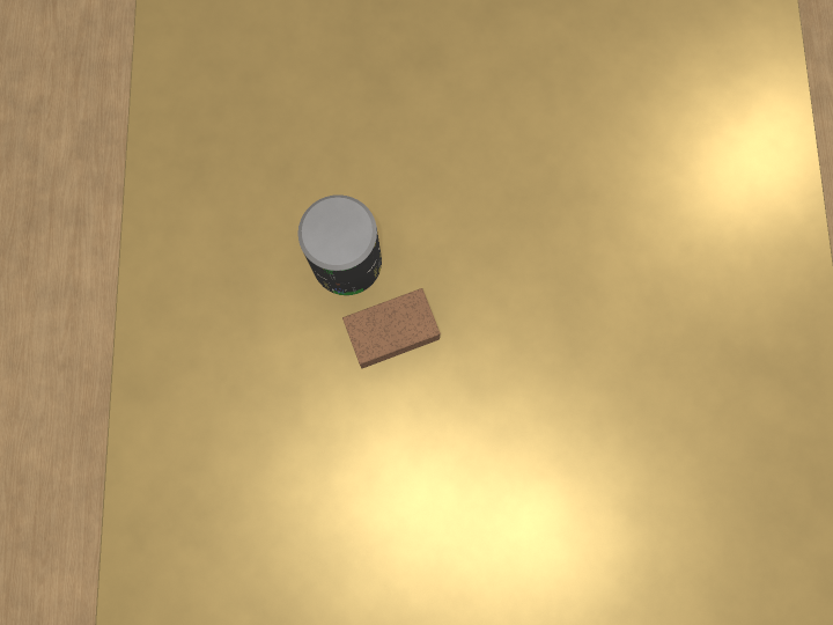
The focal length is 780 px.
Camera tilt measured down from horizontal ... 78°
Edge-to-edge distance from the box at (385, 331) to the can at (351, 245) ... 2.5 cm
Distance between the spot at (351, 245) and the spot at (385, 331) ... 10.5 cm
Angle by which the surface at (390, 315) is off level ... 0°
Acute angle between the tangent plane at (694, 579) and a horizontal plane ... 0°
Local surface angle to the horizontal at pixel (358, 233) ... 0°
